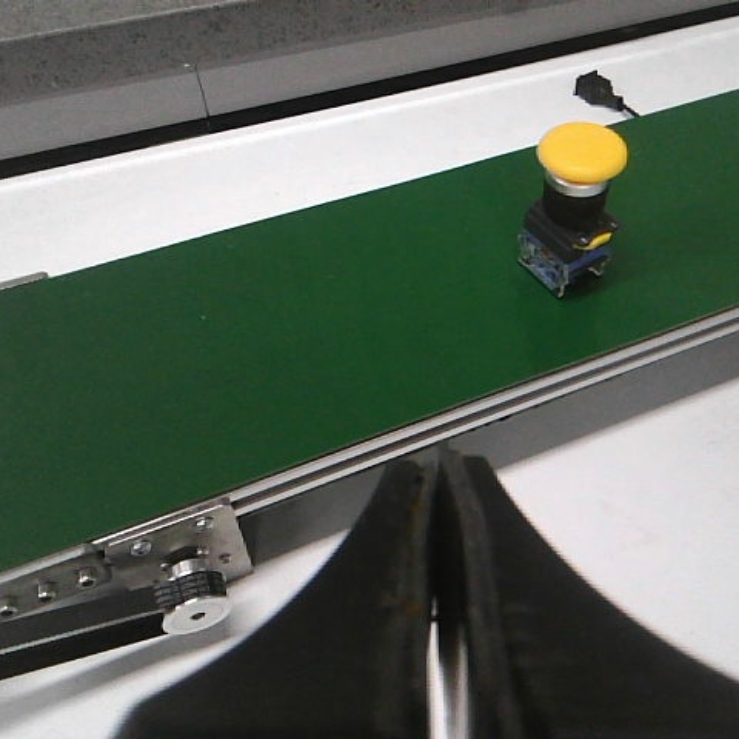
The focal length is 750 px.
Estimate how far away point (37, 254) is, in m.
0.476
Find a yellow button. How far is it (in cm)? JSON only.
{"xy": [579, 153], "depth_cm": 30.8}
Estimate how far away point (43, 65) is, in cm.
47.6
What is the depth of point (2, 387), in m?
0.332
